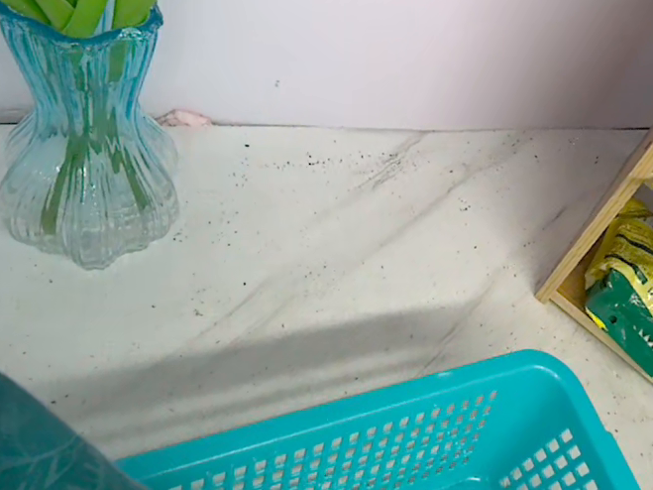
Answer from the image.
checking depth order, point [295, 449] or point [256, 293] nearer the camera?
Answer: When point [295, 449] and point [256, 293] are compared by distance to the camera, the closer is point [295, 449].
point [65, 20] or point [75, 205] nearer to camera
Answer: Point [65, 20] and point [75, 205] differ in depth, and the closer of them is point [65, 20].
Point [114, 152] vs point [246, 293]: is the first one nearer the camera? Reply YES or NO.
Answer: YES
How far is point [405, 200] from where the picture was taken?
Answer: The camera sees point [405, 200] at a depth of 617 millimeters.
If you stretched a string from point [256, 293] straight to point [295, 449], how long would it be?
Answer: The estimated distance from point [295, 449] to point [256, 293] is 179 millimeters.
